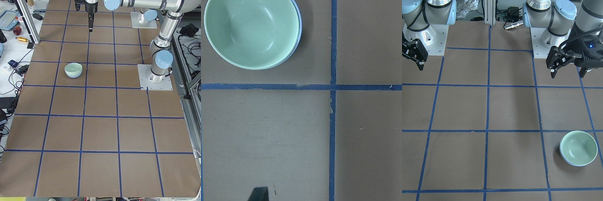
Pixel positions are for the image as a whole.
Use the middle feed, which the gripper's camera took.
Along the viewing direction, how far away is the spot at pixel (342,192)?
The camera sees the spot at pixel (342,192) at a depth of 49.9 cm.
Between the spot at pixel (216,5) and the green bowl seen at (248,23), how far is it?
The distance from the green bowl seen at (248,23) to the spot at pixel (216,5) is 6.2 cm.
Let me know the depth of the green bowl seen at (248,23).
The depth at the green bowl seen at (248,23) is 46.7 cm.
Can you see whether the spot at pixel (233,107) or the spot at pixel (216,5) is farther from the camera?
Of the spot at pixel (233,107) and the spot at pixel (216,5), the one farther from the camera is the spot at pixel (233,107).
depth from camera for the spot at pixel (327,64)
The spot at pixel (327,64) sits 47.7 cm from the camera.
